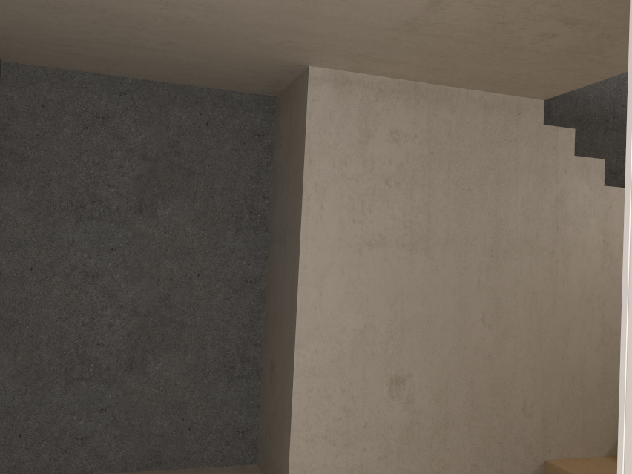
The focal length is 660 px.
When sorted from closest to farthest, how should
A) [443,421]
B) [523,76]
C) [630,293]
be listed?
[630,293] → [523,76] → [443,421]

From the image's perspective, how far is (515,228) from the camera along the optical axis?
415 centimetres

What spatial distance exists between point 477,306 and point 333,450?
123 cm

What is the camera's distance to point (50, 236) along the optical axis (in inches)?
161

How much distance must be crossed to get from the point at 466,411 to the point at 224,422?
5.19 feet

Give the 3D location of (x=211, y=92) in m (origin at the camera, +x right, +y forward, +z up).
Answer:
(-0.70, 4.40, 0.96)

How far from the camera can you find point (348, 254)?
150 inches

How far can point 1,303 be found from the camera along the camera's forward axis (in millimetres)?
4012

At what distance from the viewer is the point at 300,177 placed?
381 centimetres

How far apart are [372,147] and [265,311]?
138cm

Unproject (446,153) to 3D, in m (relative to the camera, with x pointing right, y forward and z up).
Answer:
(0.80, 4.01, 0.51)

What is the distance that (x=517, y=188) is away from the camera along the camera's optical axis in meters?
4.16

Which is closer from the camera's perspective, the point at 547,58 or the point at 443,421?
the point at 547,58

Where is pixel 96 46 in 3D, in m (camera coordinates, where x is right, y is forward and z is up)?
(-1.20, 3.63, 1.04)

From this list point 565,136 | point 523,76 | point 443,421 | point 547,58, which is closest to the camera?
point 547,58

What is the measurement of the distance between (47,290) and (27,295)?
0.12m

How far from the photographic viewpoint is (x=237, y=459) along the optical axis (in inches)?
174

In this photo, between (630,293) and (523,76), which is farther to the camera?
(523,76)

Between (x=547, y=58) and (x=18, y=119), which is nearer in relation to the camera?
(x=547, y=58)

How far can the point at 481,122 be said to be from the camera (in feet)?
13.4

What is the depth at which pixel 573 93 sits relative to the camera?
17.2 ft

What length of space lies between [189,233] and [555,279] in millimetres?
2411

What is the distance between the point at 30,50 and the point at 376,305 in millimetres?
2456
